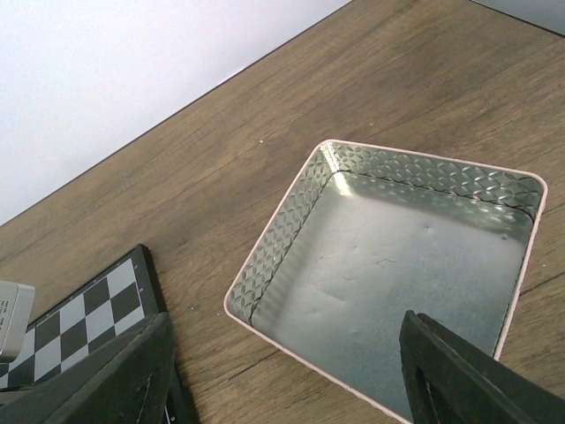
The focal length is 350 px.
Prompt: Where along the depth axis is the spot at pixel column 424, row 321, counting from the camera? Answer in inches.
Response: 3.3 in, roughly.

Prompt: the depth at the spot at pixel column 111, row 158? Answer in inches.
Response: Close to 21.2 in.

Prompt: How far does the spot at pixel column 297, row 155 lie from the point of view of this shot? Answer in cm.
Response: Looks like 38.1 cm.

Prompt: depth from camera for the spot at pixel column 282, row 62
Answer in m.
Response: Maybe 0.497 m.

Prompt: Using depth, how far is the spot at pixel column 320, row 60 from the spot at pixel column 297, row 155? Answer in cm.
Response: It comes to 16.8 cm.

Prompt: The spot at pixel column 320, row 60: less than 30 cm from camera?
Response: no

